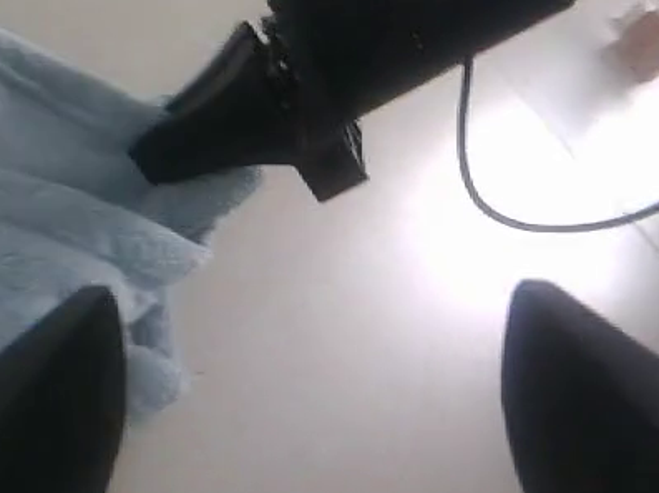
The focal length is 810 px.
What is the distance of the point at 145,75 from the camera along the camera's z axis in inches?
17.84

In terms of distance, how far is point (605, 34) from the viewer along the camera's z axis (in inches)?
46.28

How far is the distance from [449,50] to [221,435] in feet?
0.60

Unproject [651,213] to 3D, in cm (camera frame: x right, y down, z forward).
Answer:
(31.3, -3.3, 80.7)

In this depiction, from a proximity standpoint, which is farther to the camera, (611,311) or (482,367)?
(611,311)

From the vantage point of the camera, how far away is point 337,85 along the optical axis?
0.31 metres

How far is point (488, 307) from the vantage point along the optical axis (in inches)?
21.61

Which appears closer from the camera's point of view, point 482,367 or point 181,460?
point 181,460

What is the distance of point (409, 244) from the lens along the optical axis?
20.83 inches

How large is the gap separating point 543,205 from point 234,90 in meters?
0.44

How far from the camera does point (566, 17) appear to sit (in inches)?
43.50

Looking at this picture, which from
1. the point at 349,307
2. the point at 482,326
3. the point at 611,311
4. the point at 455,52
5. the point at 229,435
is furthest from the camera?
the point at 611,311

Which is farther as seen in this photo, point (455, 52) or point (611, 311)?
point (611, 311)

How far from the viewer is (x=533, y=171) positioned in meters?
0.72

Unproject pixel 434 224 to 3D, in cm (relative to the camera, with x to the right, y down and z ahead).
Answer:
(7.2, -1.5, 56.3)

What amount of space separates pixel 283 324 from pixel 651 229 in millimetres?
537

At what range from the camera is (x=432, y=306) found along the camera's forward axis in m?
0.51

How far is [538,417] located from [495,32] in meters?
0.23

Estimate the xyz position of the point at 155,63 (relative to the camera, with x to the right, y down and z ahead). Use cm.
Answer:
(-10.1, -10.6, 46.6)

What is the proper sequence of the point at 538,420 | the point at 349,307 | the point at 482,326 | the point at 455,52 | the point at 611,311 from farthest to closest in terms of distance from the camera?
the point at 611,311
the point at 482,326
the point at 349,307
the point at 455,52
the point at 538,420

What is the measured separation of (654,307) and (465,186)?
219 mm

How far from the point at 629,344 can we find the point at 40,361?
0.07 metres

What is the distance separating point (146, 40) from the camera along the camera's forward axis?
1.554 feet
